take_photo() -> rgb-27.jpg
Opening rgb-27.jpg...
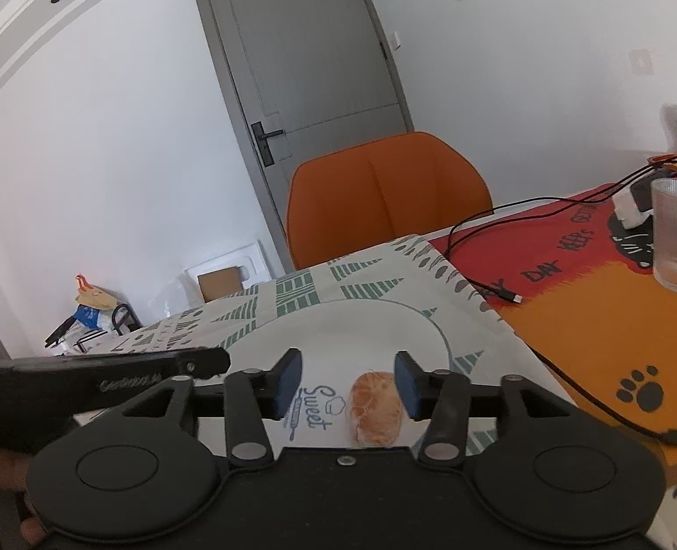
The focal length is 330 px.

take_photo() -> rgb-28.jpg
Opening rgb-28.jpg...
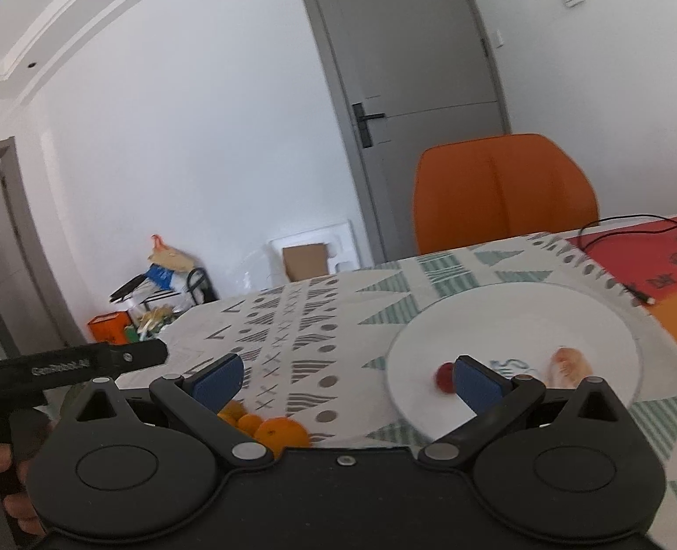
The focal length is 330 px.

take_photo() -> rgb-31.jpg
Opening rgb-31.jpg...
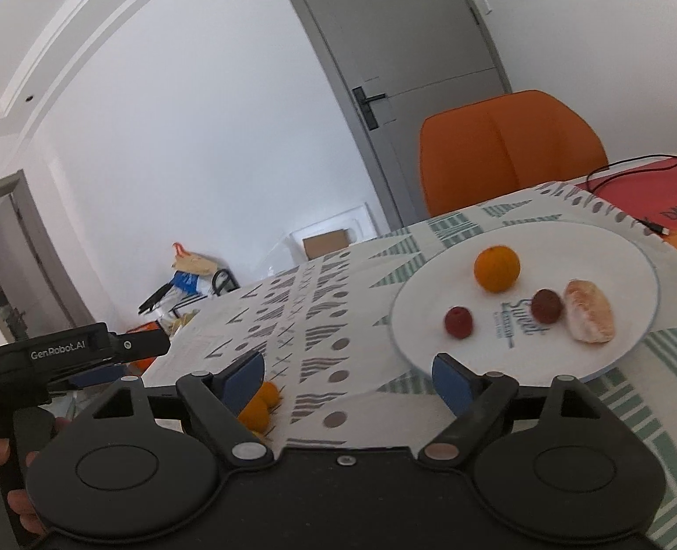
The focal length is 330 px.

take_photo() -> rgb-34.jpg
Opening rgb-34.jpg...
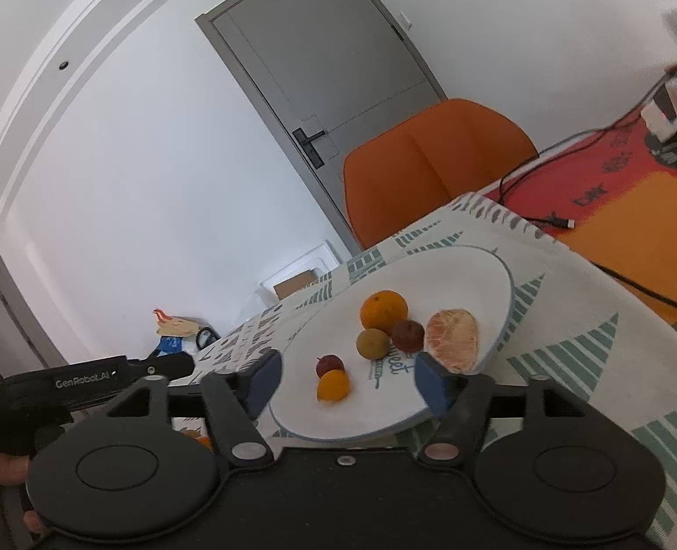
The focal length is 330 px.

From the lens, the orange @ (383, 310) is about 27.4 cm away.
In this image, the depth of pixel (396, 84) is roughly 148.2 cm.
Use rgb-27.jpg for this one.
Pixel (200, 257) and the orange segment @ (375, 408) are 170.4 cm apart.
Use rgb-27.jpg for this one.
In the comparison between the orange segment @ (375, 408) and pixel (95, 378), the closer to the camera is pixel (95, 378).
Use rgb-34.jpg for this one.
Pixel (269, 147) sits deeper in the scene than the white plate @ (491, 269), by 139.5 cm.
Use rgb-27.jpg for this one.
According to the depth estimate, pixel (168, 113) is 140.4 cm from the camera.
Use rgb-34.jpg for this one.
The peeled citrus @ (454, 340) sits 20.8 cm from the camera.
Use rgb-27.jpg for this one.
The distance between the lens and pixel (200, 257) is 170.2 cm.
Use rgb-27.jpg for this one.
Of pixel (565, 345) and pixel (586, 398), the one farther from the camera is pixel (565, 345).
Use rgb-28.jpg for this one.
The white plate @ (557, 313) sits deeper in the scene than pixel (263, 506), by 21.3 cm.
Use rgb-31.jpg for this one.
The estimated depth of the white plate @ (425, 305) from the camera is 26.4 cm.
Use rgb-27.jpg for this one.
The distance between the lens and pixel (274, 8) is 127.4 cm.
